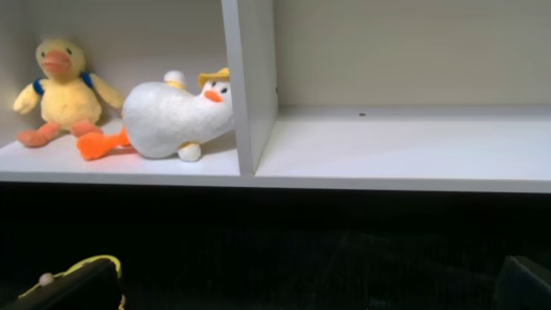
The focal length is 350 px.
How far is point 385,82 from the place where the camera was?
0.469 meters

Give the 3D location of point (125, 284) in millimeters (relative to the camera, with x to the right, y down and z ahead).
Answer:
(-141, 123, 332)

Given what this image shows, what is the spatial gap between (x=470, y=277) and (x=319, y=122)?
233 millimetres

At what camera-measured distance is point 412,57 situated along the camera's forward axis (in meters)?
0.452

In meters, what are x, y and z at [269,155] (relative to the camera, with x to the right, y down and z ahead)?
(-0.006, 0.001, 0.359)

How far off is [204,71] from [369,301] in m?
0.339

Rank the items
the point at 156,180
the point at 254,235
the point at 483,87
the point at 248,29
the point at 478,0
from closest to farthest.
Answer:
the point at 248,29 → the point at 156,180 → the point at 254,235 → the point at 478,0 → the point at 483,87

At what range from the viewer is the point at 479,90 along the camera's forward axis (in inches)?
18.14

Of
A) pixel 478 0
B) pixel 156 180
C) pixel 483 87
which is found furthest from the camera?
pixel 483 87

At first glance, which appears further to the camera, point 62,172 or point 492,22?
point 492,22

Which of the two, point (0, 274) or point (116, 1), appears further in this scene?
point (116, 1)

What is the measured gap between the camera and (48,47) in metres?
0.414

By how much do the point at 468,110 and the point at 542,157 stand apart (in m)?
0.137

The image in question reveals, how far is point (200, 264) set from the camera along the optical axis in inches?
13.78

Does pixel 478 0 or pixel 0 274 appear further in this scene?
pixel 478 0

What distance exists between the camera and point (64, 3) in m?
0.444

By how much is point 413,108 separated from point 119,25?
0.397 m

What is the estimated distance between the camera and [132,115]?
34.5cm

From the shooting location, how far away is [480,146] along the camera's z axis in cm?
35.3

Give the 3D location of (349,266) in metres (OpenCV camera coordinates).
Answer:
(0.071, 0.108, 0.333)

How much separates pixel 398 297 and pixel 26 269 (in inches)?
14.40

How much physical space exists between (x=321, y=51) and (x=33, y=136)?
0.361m

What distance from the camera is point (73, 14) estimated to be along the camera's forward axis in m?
0.449
